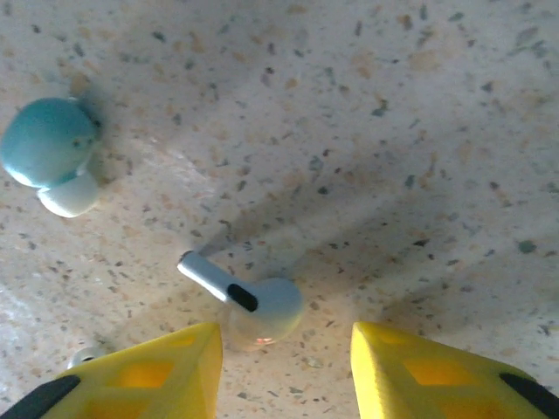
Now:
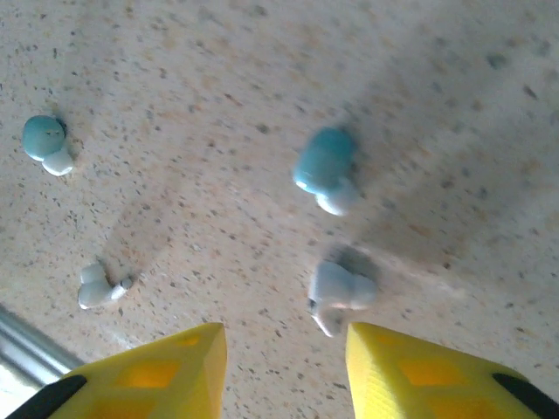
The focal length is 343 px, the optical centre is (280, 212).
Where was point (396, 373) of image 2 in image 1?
on the gripper
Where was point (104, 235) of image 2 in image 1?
[127, 311]
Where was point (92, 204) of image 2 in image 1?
[116, 264]
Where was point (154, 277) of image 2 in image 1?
hidden
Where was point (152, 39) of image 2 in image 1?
[388, 42]
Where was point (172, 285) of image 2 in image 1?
[242, 396]
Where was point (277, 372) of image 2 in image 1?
out of view
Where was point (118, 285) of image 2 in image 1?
hidden
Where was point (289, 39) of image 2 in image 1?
out of view
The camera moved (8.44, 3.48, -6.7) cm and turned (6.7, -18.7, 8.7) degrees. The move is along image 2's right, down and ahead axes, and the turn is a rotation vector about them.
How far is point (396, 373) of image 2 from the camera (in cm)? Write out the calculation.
In image 1: it moves with the camera, so can't triangulate
Depth: about 6.4 cm
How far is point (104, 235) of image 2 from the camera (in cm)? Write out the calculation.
In image 1: (127, 311)
Lens distortion: small
Corrected for the turn = (127, 311) rotated by (-6.7, 18.7, -8.7) degrees = (263, 360)
Shift in x = 263 - 104 = 159 px
Pixels from centre = 263 - 280 = -17 px
Depth = (focal length * move right - pixels from centre * move ahead) / shift = (343 * 8.44 - (-17) * (-6.7)) / 159 = (2894.92 - 113.9) / 159 = 2781.02 / 159 = 17.5 cm
